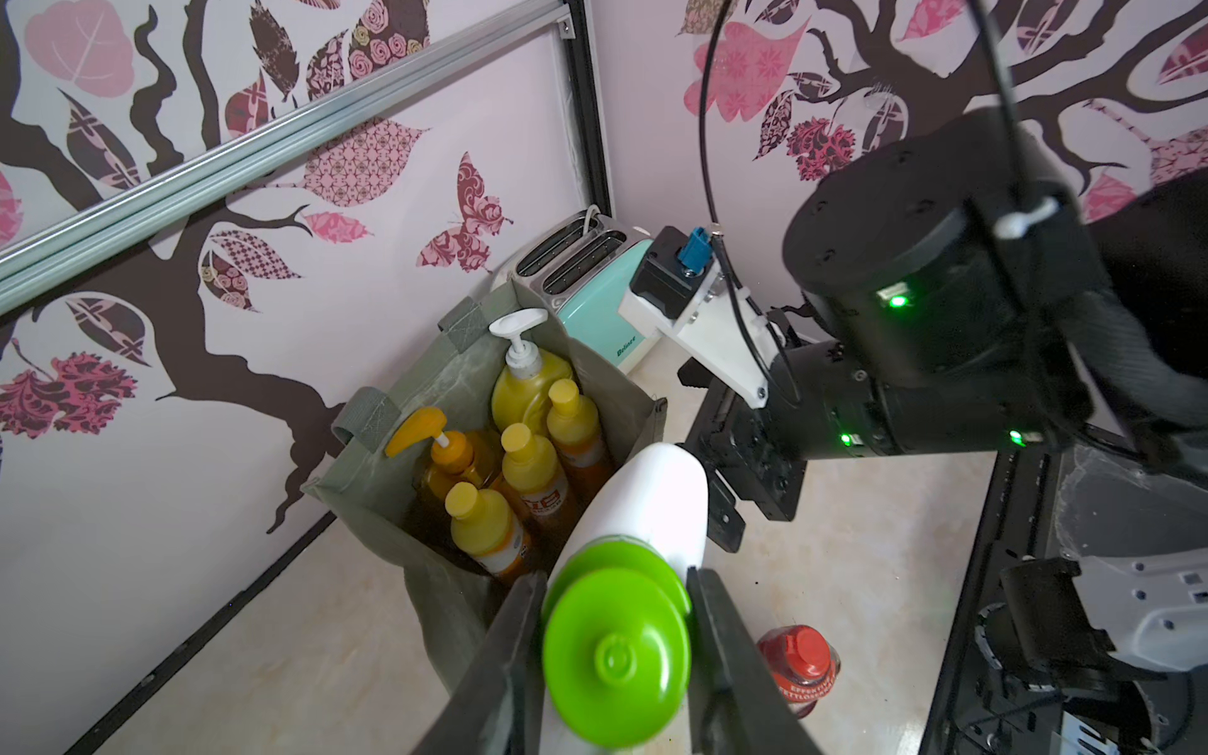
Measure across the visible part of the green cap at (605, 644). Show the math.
True size ≈ 2.4 cm
Opposite edges: (543, 644), (689, 644)
Size in pixels = 689 − 543 = 146 px
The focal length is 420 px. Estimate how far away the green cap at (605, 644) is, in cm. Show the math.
Distance = focal length × true size ÷ size in pixels = 420 × 2.4 ÷ 146 = 6.9 cm
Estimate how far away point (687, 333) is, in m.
0.215
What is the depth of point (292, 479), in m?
0.604
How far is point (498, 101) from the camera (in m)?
0.648
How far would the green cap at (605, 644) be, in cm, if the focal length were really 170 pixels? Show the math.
Distance = focal length × true size ÷ size in pixels = 170 × 2.4 ÷ 146 = 2.8 cm
